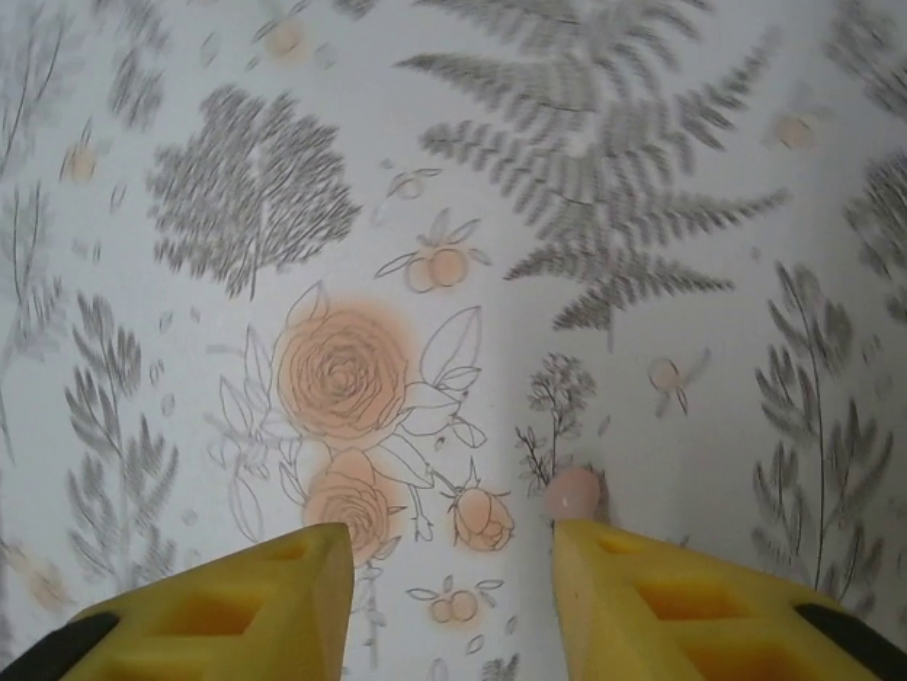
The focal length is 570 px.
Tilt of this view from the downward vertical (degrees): 5
